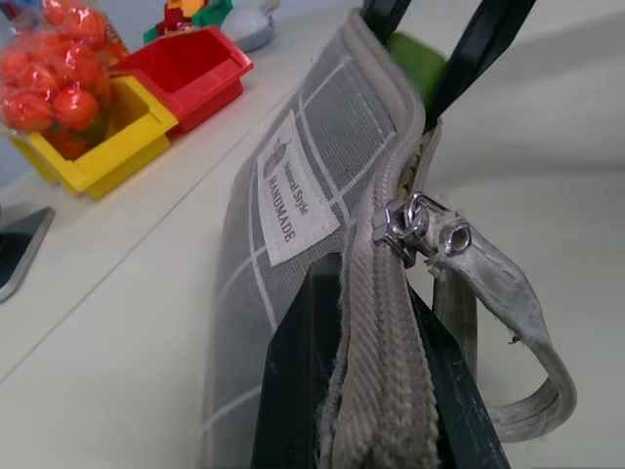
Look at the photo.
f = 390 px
Who's closer to the camera, the spot at (x=68, y=313) or the spot at (x=346, y=405)? -> the spot at (x=346, y=405)
Who's closer to the camera, the spot at (x=358, y=243) or the spot at (x=273, y=297)? -> the spot at (x=358, y=243)
Who's closer to the camera, the spot at (x=145, y=217) or the spot at (x=374, y=272)? -> the spot at (x=374, y=272)
Compute the depth of the spot at (x=212, y=90) in camera coordinates. No need to be exact. -> about 423 mm
how far away is the spot at (x=273, y=297) from the spot at (x=68, y=313)
No need to be exact. -> about 197 mm
